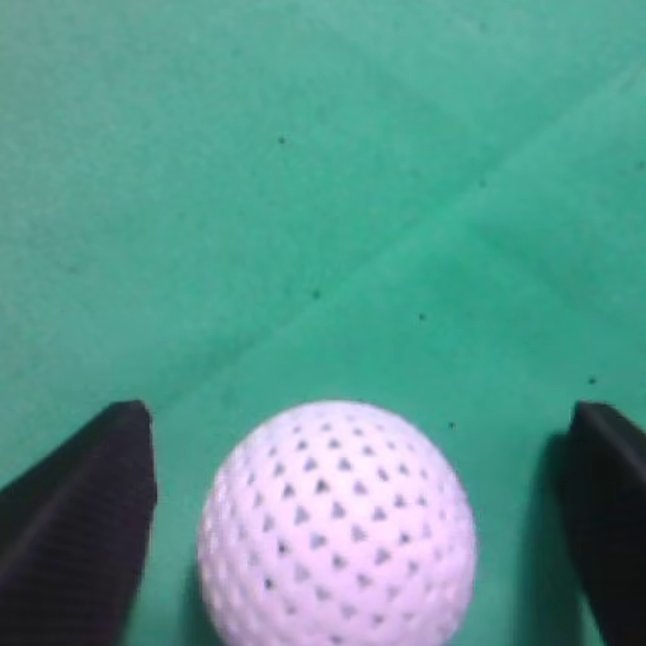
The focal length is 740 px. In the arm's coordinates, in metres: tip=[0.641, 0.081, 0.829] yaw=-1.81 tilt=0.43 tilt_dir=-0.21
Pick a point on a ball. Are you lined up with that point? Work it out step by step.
Ball: pixel (338, 541)
Where the gripper would land: (364, 458)
Error right in the image ~ -0.003 m
Error up in the image ~ -0.005 m
Image right, in the arm's axes = (cos(yaw), sin(yaw)) = (cos(-1.81), sin(-1.81)) = (-0.237, -0.972)
Image up, in the arm's axes = (-sin(yaw), cos(yaw)) = (0.972, -0.237)
Move = error right * image right + error up * image up = -0.003 * (-0.237, -0.972) + (-0.005) * (0.972, -0.237) = (-0.004, 0.004) m
Goal = tip + move = (0.641, 0.081) + (-0.004, 0.004) = (0.637, 0.085) m
Length of the move = sqrt((-0.004)**2 + 0.004**2) = 0.006 m
Lined up (within 0.02 m)? 0.006 < 0.02, so yes
